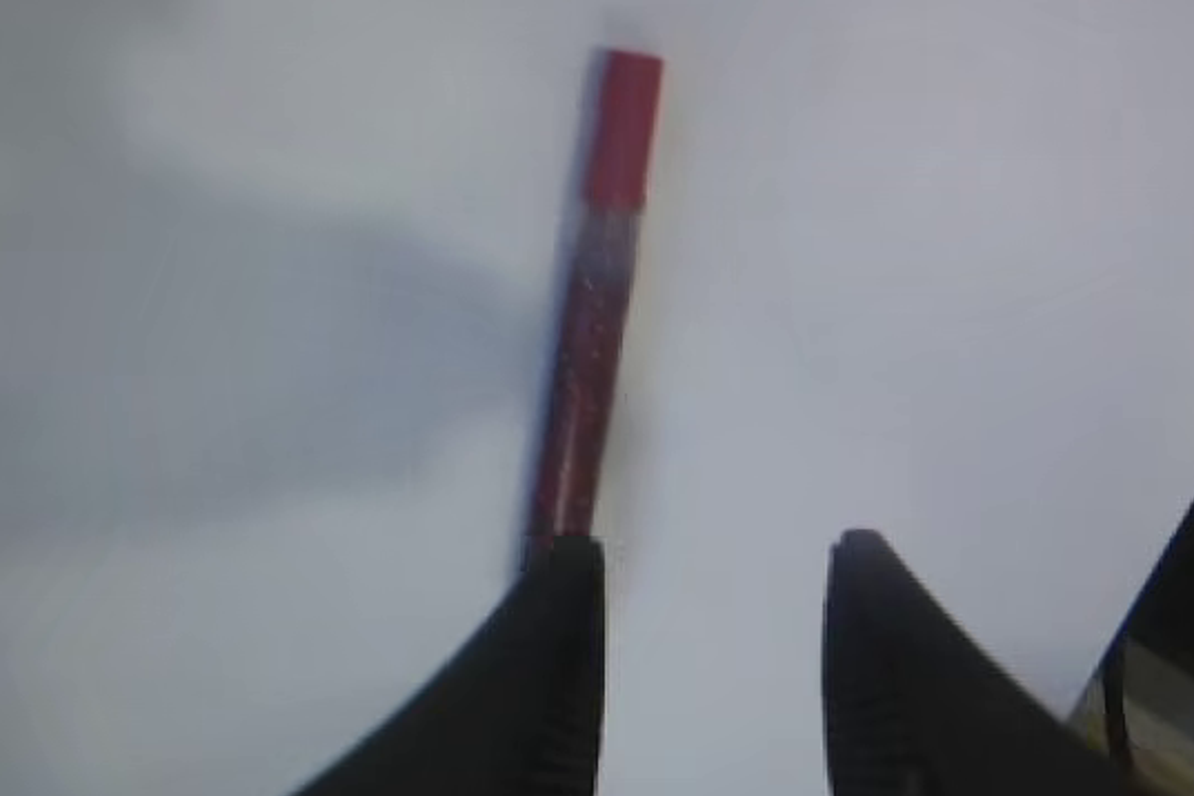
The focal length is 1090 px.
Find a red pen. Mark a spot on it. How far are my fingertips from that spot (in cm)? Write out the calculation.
Where the fingertips would meet: at (717, 608), depth ~ 12.0 cm
Red pen: at (614, 190), depth ~ 21.5 cm
Ahead = object depth - fingertip depth = 21.5 - 12.0 = 9.5 cm
Right of the fingertips ~ -1.9 cm
Down from the fingertips ~ -5.8 cm
Straight-line distance = sqrt(ahead**2 + right**2 + down**2) = sqrt(9.5**2 + (-1.9)**2 + (-5.8)**2) = 11.3 cm
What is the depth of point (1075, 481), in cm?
25.6
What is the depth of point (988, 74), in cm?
22.9
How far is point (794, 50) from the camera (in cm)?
22.4
